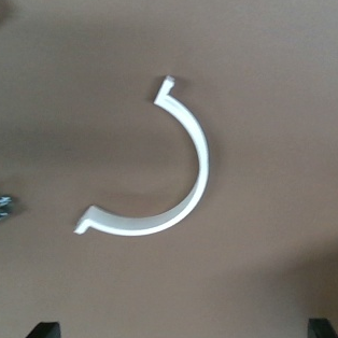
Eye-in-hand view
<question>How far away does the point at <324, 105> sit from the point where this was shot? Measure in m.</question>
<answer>~0.406 m</answer>
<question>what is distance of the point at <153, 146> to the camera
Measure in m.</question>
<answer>~0.437 m</answer>
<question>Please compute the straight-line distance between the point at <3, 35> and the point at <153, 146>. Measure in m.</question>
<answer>~0.174 m</answer>
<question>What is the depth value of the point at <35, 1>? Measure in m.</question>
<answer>~0.391 m</answer>
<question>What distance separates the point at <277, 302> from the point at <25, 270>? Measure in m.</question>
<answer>~0.305 m</answer>
